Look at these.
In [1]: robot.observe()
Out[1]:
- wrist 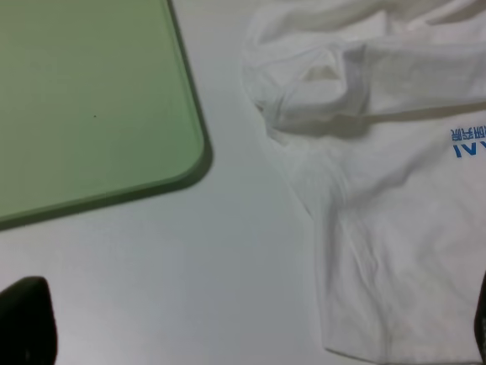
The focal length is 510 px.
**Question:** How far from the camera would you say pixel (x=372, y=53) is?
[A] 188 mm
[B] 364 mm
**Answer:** B

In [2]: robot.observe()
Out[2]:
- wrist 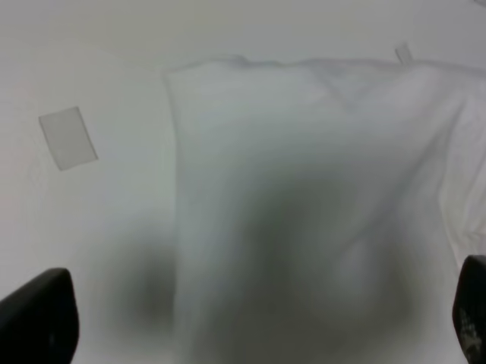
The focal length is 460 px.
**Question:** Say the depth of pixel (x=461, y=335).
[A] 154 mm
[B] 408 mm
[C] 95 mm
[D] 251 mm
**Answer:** C

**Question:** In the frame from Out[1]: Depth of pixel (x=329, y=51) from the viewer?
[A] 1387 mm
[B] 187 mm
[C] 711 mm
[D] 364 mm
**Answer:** D

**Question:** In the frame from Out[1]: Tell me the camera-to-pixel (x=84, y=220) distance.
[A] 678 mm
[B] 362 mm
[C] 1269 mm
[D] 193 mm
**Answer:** B

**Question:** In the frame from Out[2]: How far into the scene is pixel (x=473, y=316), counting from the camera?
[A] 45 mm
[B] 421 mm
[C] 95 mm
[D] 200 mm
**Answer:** C

